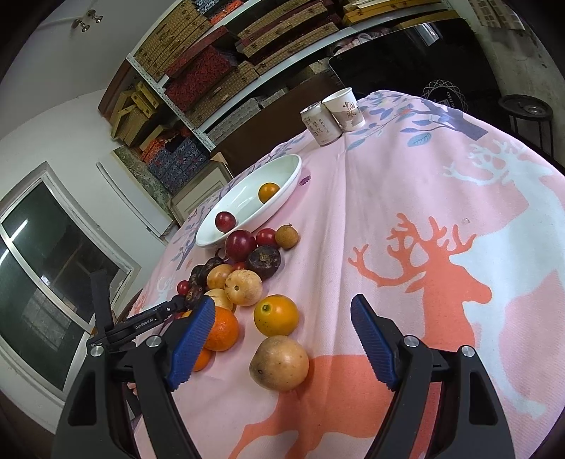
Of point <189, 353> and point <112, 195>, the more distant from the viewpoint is point <112, 195>.
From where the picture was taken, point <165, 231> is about 1546 mm away.
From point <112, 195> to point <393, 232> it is 1748 mm.
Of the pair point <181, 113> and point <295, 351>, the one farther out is point <181, 113>.
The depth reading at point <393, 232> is 170 mm.
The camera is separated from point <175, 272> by 487 mm.
